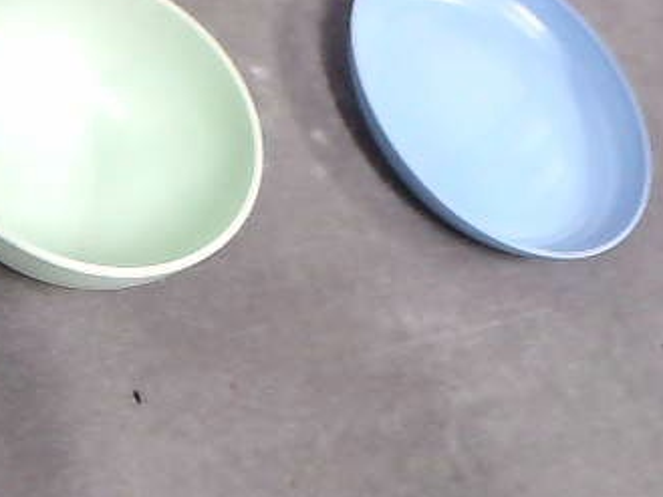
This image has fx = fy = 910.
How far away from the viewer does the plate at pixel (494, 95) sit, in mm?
Somewhere near 552 mm.
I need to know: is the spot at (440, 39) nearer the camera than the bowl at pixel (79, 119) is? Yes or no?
No.
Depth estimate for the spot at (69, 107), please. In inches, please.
Estimated at 15.3 in.
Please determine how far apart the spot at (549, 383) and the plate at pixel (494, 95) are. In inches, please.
6.9 in
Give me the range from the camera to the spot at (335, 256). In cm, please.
I'd estimate 44.1 cm.
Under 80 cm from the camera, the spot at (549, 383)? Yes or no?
Yes.
